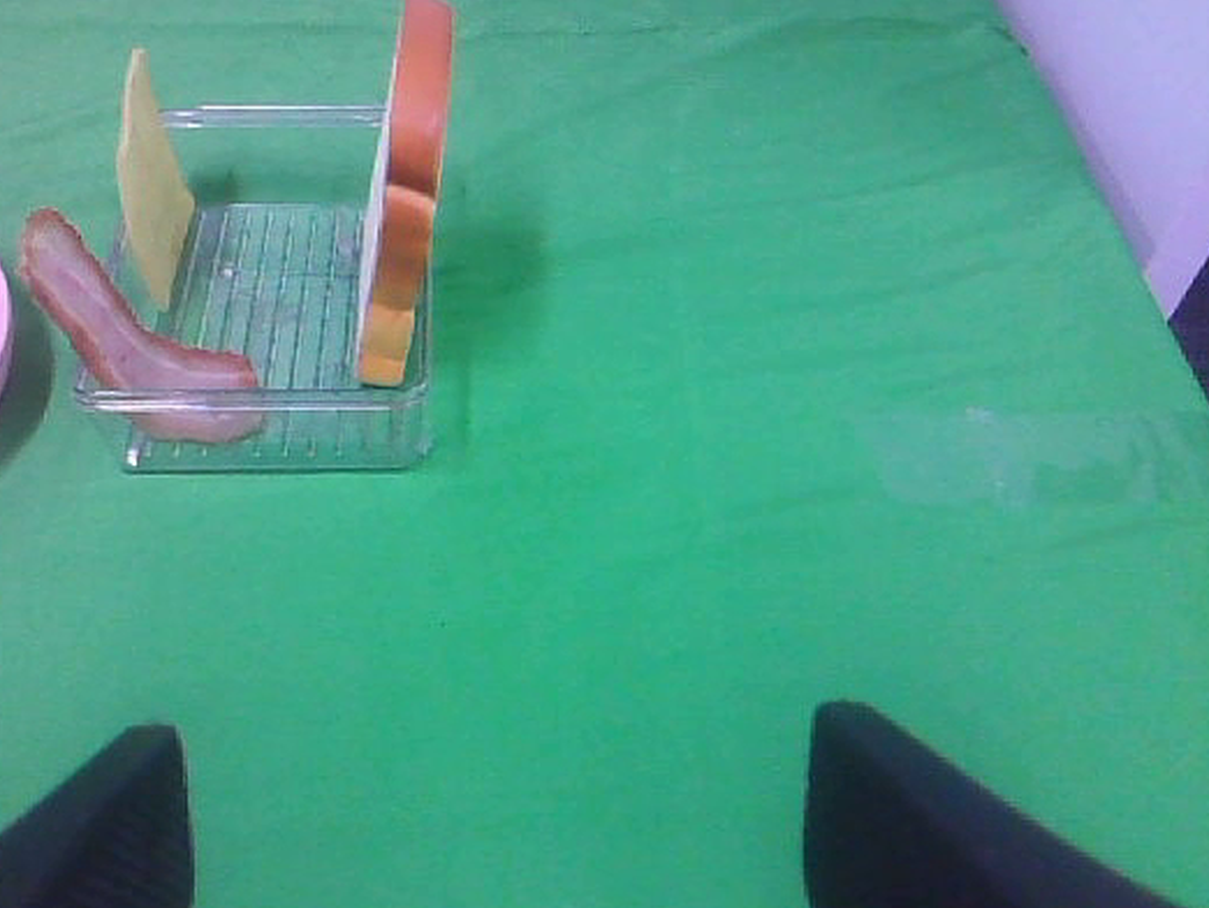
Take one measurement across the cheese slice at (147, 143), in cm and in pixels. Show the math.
Physical span ≈ 10.0 cm
Edges: (132, 52), (171, 287)
Apparent span = √((171 − 132)² + (287 − 52)²) = 238 px
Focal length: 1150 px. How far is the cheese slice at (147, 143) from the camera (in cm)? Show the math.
Depth = focal length × physical span / apparent span = 1150 × 10.0 / 238 = 48.3 cm
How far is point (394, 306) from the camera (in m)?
0.46
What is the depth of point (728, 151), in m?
0.60
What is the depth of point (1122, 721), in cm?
39.5
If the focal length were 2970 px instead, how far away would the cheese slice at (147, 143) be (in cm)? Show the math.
Depth = focal length × physical span / apparent span = 2970 × 10.0 / 238 = 124.8 cm
